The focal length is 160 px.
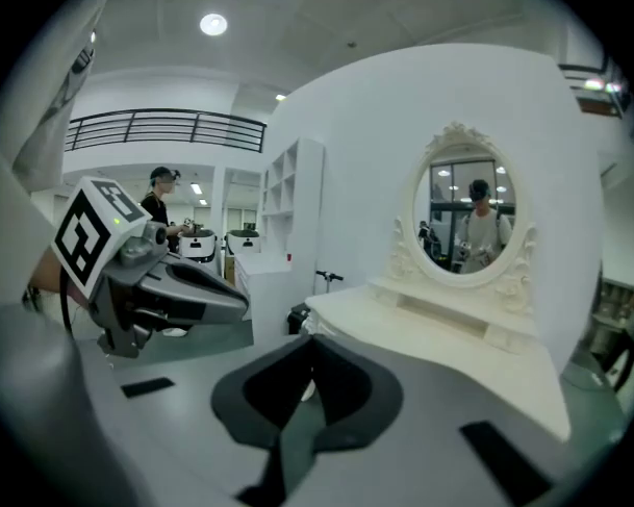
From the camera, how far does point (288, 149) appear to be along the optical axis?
1226 mm

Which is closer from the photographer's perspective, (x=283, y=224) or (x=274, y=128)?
(x=283, y=224)

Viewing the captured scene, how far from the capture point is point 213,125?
2.112 metres

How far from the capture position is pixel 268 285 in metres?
1.154

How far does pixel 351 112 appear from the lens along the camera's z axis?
92.7 cm

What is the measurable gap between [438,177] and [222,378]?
0.883 m

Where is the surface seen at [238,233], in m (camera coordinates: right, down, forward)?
(-1.199, -0.307, 2.263)

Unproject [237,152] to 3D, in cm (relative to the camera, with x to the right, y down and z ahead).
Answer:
(-147.4, -189.7, 247.3)

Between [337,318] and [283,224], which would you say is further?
[283,224]

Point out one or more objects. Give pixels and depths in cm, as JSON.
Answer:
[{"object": "table", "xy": [448, 335], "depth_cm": 40.8}]

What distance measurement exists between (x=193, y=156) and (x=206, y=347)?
2.935 metres

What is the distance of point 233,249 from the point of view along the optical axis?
2216 mm

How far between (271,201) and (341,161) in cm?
90.3

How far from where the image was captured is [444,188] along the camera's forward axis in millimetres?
562

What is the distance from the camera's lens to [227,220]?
188.27 inches

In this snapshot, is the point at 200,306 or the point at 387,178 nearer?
the point at 200,306

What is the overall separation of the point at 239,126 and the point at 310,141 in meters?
2.354

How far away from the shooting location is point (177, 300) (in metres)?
0.099
